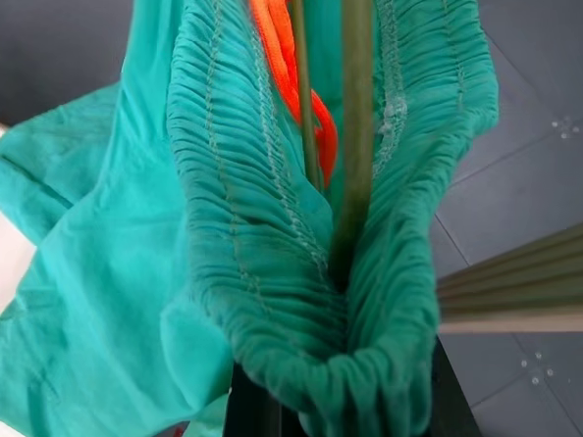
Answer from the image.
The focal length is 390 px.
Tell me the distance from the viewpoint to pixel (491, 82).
The distance from the camera to pixel (491, 82) is 0.096 m.
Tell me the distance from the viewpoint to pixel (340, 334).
The distance from the camera to pixel (340, 334) is 0.070 m.
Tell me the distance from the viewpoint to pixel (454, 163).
The distance from the camera to pixel (454, 163) is 0.075 m.
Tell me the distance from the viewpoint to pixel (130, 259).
The distance from the camera to pixel (130, 259) is 0.199 m.
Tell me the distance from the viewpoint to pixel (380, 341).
The distance from the camera to pixel (380, 341) is 0.061 m.
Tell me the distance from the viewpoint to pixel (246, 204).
The distance from the camera to pixel (246, 204) is 0.083 m.
